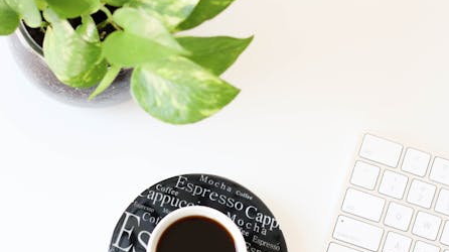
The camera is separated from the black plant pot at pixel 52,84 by 29.6 inches.
